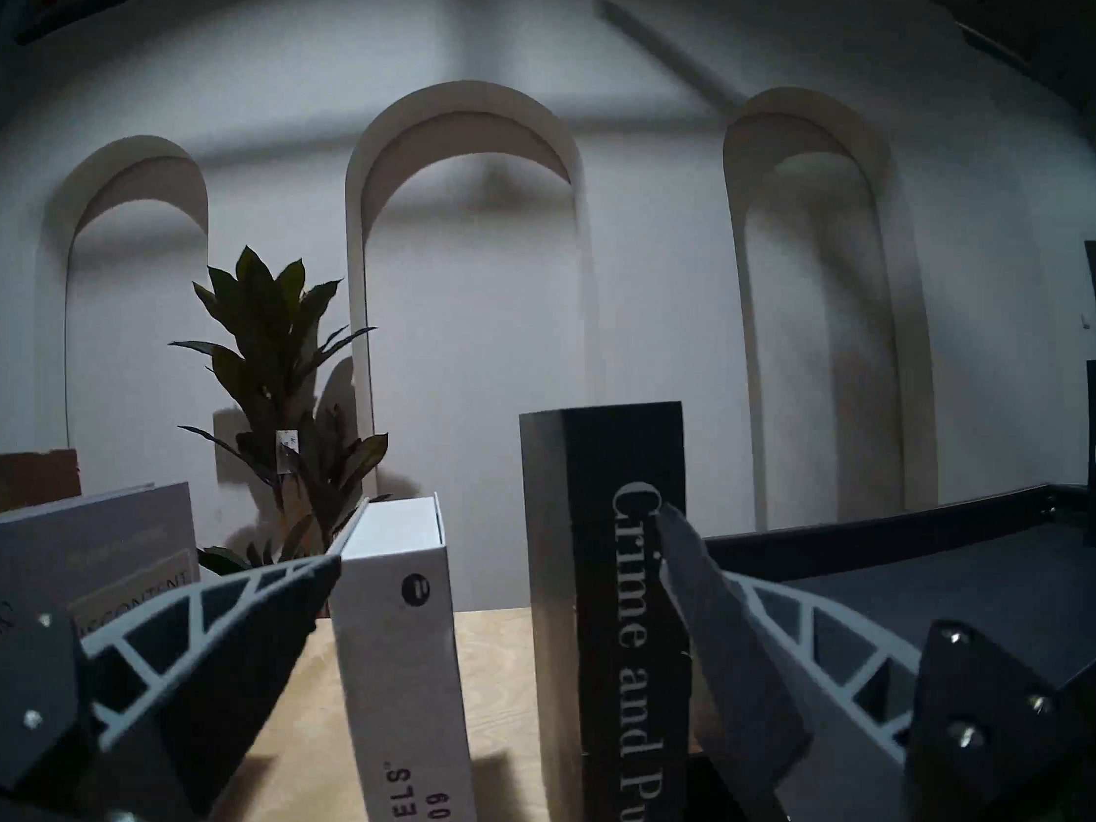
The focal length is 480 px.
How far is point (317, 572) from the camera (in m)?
0.099
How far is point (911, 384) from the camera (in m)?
1.652
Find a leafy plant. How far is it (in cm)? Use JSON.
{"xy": [271, 316], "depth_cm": 124.3}
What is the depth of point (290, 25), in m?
1.507
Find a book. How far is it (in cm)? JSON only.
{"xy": [393, 598], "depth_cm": 17.8}
